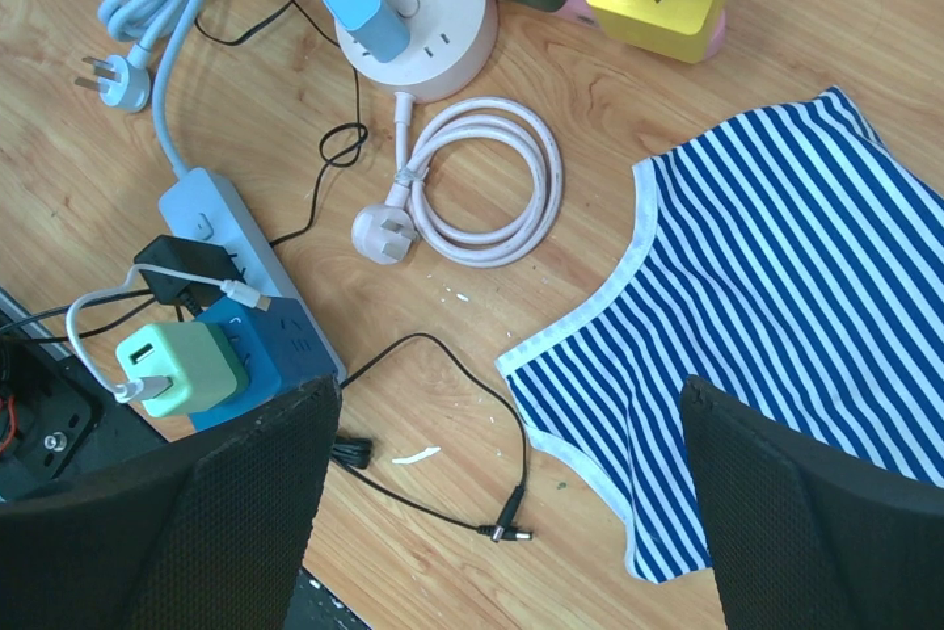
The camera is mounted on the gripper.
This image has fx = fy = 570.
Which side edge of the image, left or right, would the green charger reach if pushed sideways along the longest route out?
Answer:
right
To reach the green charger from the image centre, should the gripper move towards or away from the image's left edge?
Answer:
towards
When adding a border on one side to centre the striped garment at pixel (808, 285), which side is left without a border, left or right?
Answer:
left
